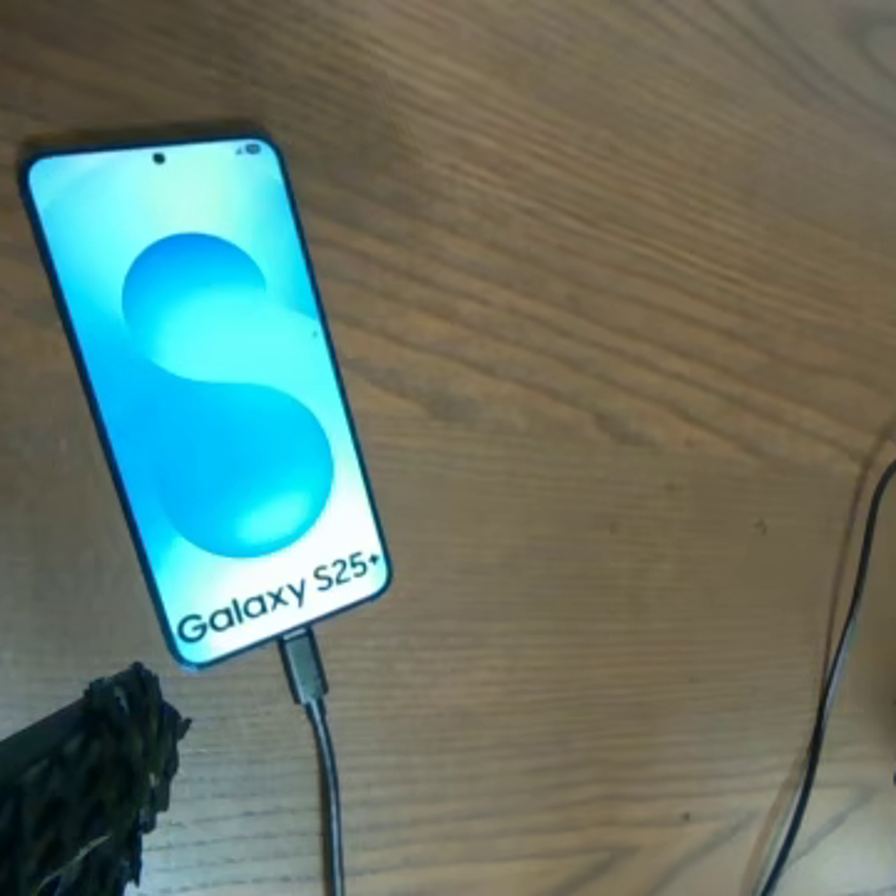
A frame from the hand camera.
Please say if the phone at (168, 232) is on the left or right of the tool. Pretty sure it's left.
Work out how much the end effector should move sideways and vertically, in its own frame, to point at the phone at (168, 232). Move the gripper 0.109 meters left and 0.025 meters up.
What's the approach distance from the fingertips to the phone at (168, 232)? Around 0.171 meters forward.
